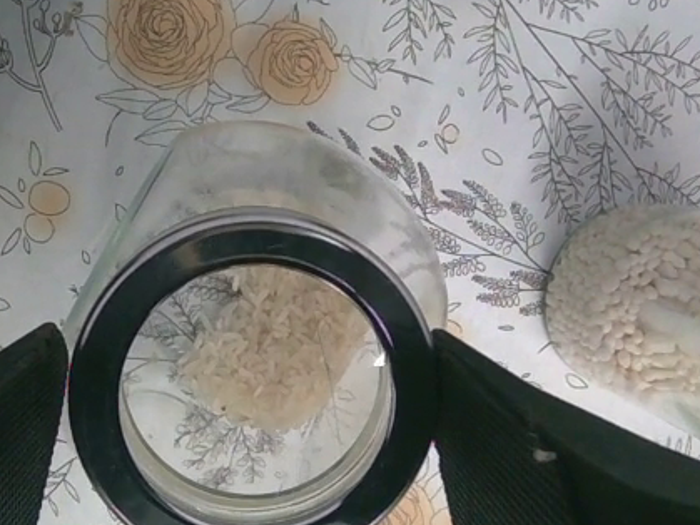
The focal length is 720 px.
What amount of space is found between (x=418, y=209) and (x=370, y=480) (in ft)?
0.41

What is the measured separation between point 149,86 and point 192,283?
0.369ft

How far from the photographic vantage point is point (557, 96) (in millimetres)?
248

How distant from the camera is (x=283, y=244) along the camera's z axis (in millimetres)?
124

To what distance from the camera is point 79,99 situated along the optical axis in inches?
8.44

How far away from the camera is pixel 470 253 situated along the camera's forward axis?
0.815 ft

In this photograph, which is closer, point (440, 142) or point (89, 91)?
point (89, 91)

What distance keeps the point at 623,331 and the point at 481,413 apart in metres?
0.12

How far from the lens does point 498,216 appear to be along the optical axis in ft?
0.82

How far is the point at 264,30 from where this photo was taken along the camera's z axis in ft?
0.73

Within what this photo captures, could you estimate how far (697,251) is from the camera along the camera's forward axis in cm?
19.7

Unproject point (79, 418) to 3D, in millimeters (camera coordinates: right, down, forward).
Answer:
(-48, 27, 121)

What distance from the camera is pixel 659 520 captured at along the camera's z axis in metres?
0.07

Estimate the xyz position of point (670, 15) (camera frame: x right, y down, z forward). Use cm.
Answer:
(10.6, -8.2, 25.2)

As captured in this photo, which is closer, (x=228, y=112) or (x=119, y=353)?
(x=119, y=353)

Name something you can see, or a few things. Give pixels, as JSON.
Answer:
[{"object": "clear-lidded jar", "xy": [248, 201]}]

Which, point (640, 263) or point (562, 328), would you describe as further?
point (562, 328)

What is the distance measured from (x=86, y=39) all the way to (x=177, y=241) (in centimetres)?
12.3
